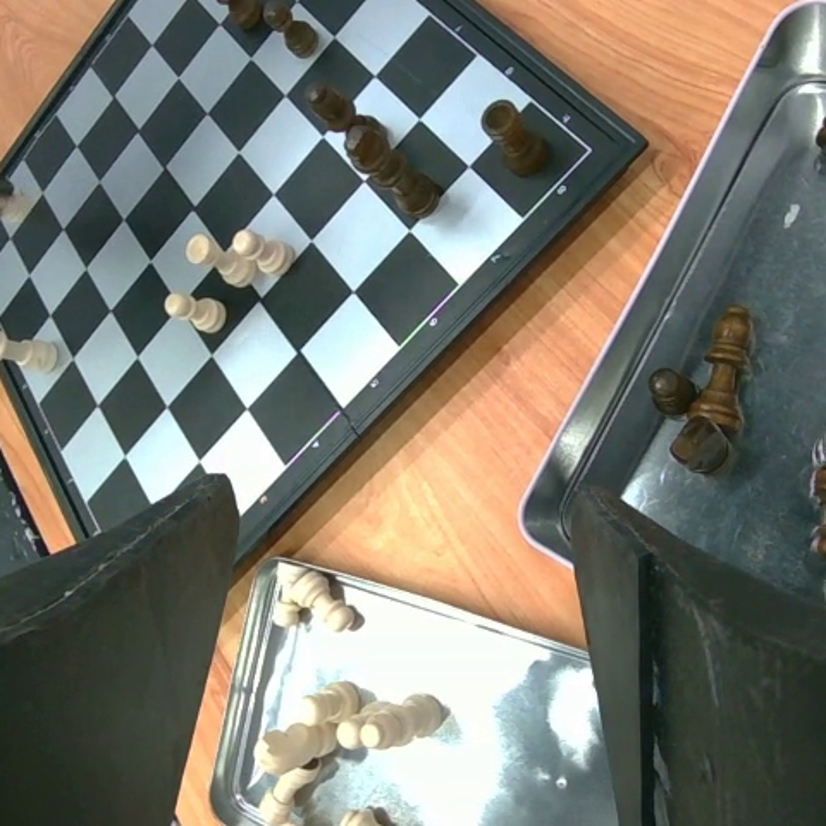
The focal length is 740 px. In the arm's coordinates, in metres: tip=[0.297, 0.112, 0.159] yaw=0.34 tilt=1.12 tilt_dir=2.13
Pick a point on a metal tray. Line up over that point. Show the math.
Metal tray: pixel (510, 766)
Going straight down, the gripper lands at: (540, 519)
Offset right in the image ≈ -0.030 m
Offset up in the image ≈ -0.088 m
Image right, in the arm's axes = (cos(yaw), sin(yaw)) = (cos(0.34), sin(0.34)) = (0.943, 0.333)
Image up, in the arm's axes = (-sin(yaw), cos(yaw)) = (-0.333, 0.943)
Move = offset right × image right + offset up × image up = -0.030 × (0.943, 0.333) + (-0.088) × (-0.333, 0.943) = (0.001, -0.093) m
Target = tip + move = (0.297, 0.112) + (0.001, -0.093) = (0.298, 0.019) m
Distance to move = √(0.001² + (-0.093)²) = 0.093 m
Already lined up (within 0.02 m)? 0.093 ≥ 0.02, so no
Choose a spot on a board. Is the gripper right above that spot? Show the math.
Board: pixel (176, 147)
Going straight down, the gripper lands at: (540, 519)
Offset right in the image ≈ -0.198 m
Offset up in the image ≈ 0.198 m
Image right, in the arm's axes = (cos(yaw), sin(yaw)) = (cos(0.34), sin(0.34)) = (0.943, 0.333)
Image up, in the arm's axes = (-sin(yaw), cos(yaw)) = (-0.333, 0.943)
Move = offset right × image right + offset up × image up = -0.198 × (0.943, 0.333) + 0.198 × (-0.333, 0.943) = (-0.253, 0.121) m
Target = tip + move = (0.297, 0.112) + (-0.253, 0.121) = (0.044, 0.233) m
Distance to move = √((-0.253)² + 0.121²) = 0.280 m
Lined up (within 0.02 m)? 0.280 ≥ 0.02, so no
